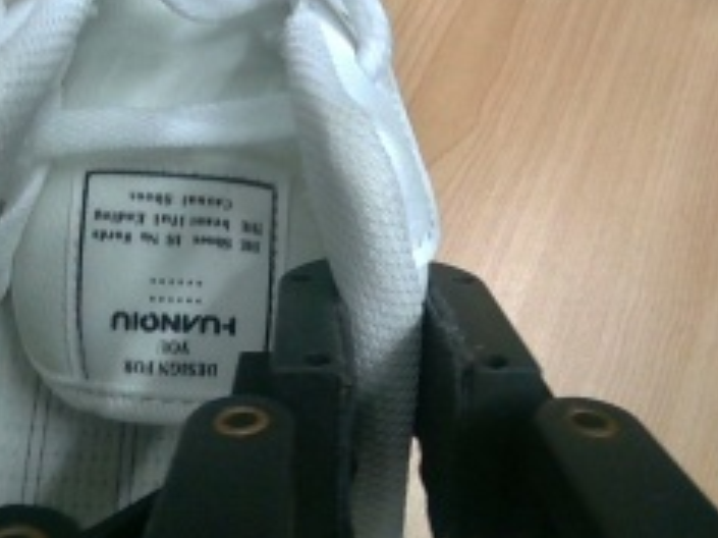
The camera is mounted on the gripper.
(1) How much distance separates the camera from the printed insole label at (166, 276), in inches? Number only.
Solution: 4.6
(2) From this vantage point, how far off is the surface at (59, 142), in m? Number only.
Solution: 0.115
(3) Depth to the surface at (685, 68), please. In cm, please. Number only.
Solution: 25.5
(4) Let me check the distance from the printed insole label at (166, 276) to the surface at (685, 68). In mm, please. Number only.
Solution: 220
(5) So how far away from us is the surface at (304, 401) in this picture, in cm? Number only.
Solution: 7.7
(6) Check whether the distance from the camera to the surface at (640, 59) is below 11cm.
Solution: No
